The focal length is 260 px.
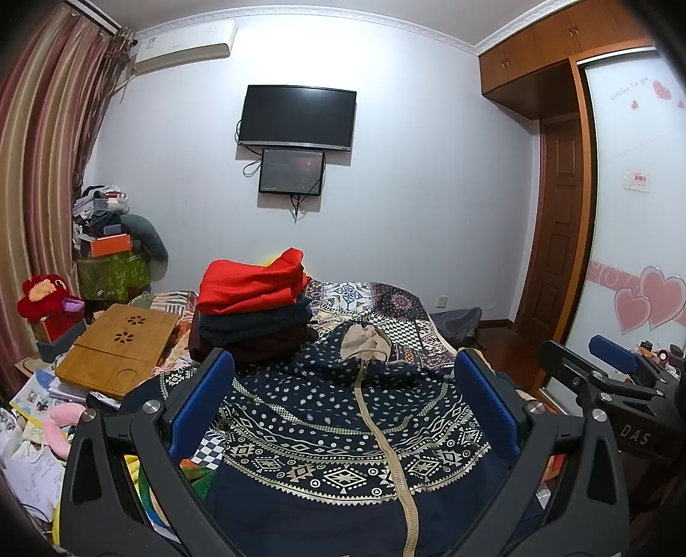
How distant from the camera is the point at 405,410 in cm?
43.9

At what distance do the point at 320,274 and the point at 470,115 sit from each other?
1754 millimetres

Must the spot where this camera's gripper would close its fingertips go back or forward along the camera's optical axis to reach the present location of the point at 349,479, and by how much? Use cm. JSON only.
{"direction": "forward", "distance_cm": 11.0}

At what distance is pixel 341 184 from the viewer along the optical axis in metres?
1.666

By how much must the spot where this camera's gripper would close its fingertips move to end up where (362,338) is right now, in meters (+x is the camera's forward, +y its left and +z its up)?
(0.480, -0.047, -0.112)

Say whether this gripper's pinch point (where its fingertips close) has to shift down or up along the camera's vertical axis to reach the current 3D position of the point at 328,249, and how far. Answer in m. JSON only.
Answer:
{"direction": "up", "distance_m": 0.219}

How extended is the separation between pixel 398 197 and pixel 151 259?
186.0 cm

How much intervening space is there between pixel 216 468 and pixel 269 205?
1.585 meters

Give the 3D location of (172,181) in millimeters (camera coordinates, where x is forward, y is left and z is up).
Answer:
(1464, 1188, 661)

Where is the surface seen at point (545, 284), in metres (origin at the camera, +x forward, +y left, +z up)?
(1.742, -1.703, -0.071)

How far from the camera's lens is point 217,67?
4.176 feet

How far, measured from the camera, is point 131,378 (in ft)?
1.646

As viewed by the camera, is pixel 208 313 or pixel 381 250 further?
pixel 381 250

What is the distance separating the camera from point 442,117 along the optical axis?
161.9 centimetres

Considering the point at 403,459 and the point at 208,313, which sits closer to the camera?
the point at 403,459

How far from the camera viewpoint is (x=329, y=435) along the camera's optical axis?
0.341 m

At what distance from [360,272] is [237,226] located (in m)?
0.910

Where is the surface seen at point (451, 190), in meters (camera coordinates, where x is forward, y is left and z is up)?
(1.786, -0.810, 0.642)

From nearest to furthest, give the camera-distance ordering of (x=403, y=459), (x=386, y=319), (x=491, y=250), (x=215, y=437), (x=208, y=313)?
(x=403, y=459) → (x=215, y=437) → (x=208, y=313) → (x=386, y=319) → (x=491, y=250)

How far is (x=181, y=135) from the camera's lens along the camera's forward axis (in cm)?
138.2

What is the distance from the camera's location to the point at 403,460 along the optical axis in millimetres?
261

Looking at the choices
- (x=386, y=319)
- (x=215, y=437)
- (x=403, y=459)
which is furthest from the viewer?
(x=386, y=319)

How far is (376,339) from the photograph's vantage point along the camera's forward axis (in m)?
0.729

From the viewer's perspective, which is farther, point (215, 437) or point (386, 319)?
point (386, 319)

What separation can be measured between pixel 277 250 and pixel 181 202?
78.7 cm

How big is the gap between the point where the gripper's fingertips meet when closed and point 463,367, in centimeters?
6.0

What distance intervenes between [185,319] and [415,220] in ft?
5.164
